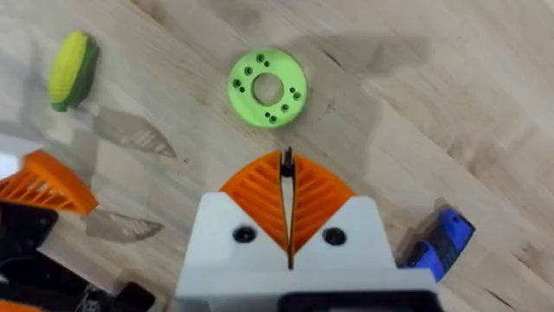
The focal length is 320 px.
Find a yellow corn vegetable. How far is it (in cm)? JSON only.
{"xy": [71, 59], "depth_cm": 34.4}
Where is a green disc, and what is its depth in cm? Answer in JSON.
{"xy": [266, 88], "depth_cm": 37.0}
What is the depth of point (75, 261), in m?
0.45
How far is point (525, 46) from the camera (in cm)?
34.9
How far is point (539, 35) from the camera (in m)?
0.34
